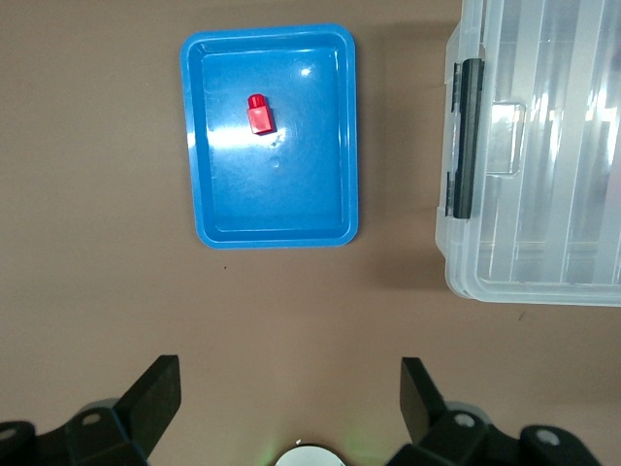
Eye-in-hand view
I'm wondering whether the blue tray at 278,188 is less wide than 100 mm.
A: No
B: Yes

A

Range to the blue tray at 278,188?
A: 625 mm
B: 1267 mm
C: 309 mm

A

